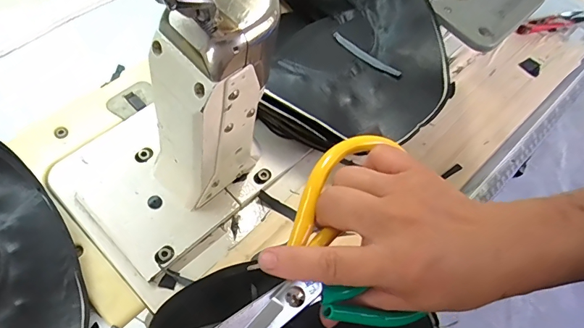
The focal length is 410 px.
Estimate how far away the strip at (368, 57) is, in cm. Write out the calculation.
Opposite edges: (332, 35), (399, 77)
True size ≈ 6.9 cm
Size in the image = sqrt((399 - 332)^2 + (77 - 35)^2) = 79 px
Depth = focal length * true size / size in the image = 410 * 6.9 / 79 = 35.8 cm
